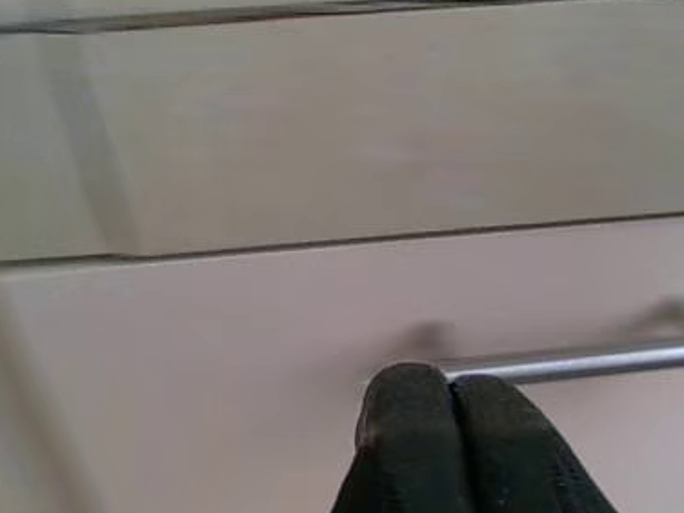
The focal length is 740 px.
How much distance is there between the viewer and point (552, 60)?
211 millimetres

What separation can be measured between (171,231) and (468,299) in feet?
0.341

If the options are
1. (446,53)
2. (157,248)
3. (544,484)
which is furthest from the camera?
(157,248)

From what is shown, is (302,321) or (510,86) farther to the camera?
(302,321)

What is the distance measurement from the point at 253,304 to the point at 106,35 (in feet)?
0.321

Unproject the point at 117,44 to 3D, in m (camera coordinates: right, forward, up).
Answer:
(-0.058, 0.203, 0.054)

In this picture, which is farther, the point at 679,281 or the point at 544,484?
the point at 679,281

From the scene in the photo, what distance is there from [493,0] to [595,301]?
0.119 metres

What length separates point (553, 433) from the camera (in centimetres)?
7.3

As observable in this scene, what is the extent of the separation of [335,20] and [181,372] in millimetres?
139

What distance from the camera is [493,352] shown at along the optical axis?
279 mm

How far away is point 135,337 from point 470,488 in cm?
21.4

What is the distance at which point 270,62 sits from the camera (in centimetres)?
20.8

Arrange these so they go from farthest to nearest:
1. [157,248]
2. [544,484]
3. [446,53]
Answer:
[157,248]
[446,53]
[544,484]

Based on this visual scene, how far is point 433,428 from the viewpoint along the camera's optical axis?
7.3 centimetres

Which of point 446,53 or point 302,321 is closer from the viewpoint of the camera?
point 446,53

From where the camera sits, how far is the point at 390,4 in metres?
0.203

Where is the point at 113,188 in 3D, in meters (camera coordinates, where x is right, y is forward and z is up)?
(-0.067, 0.228, 0.020)

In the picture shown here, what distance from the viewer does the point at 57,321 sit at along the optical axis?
25.9cm

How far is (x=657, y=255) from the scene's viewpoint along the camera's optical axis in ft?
0.851

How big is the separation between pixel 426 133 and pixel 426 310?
71 millimetres

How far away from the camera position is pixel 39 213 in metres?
0.232

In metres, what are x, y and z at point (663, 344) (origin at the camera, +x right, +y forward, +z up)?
(0.117, 0.262, -0.032)
